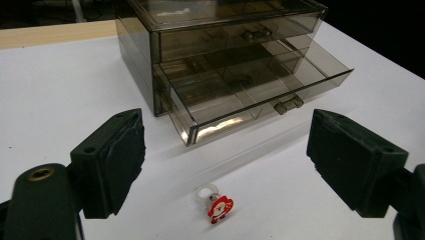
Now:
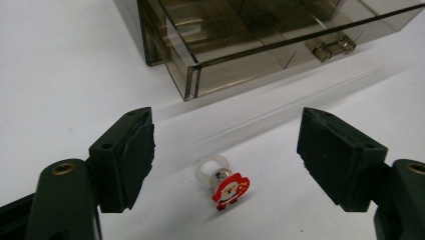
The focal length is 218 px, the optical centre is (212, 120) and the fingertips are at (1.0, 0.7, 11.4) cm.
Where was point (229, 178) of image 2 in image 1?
[219, 199]
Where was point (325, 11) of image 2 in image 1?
[286, 70]
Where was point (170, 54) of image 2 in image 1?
[172, 108]
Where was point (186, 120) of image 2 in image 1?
[186, 158]
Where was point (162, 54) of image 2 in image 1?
[166, 107]
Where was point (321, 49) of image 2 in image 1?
[279, 106]
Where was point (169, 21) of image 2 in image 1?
[173, 89]
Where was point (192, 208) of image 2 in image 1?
[193, 223]
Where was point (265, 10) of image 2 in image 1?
[241, 73]
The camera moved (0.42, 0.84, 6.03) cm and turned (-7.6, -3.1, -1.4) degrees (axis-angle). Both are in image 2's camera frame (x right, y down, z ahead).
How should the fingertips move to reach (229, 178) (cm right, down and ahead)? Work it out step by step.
Same point in image 1: (219, 199)
Lens distortion: small
With the camera's turn undone = (219, 199) rotated by (7.6, 3.1, 1.4) degrees = (229, 168)
Disparity in y = 168 - 178 = -10 px
Pixels from centre = 168 - 120 = 48 px
Depth = (focal length * move down - pixels from centre * move ahead) / disparity = (218 * 0.84 - 48 * 6.03) / (-10) = (183.12 - 289.44) / (-10) = -106.32 / (-10) = 10.6 cm
Right of the camera = (x - centre x) * depth / focal length = (229 - 212) * 10.6 / 218 = 0.8 cm
Down from the camera = (y - centre y) * depth / focal length = (178 - 120) * 10.6 / 218 = 2.8 cm
From the fingertips = (right, down, depth) - fingertips = (0.8, 2.8, 10.6) - (1.0, 0.7, 11.4) = (-0.2, 2.1, -0.8) cm
If I closed now, would that point be between the fingertips? maybe
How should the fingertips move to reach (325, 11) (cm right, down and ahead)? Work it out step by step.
Same point in image 1: (286, 70)
Lens distortion: small
With the camera's turn undone = (286, 70) rotated by (7.6, 3.1, 1.4) degrees = (304, 39)
Disparity in y = 39 - 11 = 28 px
Pixels from centre = 39 - 120 = -81 px
Depth = (focal length * move down - pixels from centre * move ahead) / disparity = (218 * 0.84 - (-81) * 6.03) / 28 = (183.12 - (-488.43)) / 28 = 671.55 / 28 = 24.0 cm
Right of the camera = (x - centre x) * depth / focal length = (325 - 212) * 24.0 / 218 = 12.4 cm
Down from the camera = (y - centre y) * depth / focal length = (11 - 120) * 24.0 / 218 = -12.0 cm
From the fingertips = (right, down, depth) - fingertips = (12.4, -12.0, 24.0) - (1.0, 0.7, 11.4) = (11.4, -12.7, 12.6) cm
If I closed now, would that point be between the fingertips? no
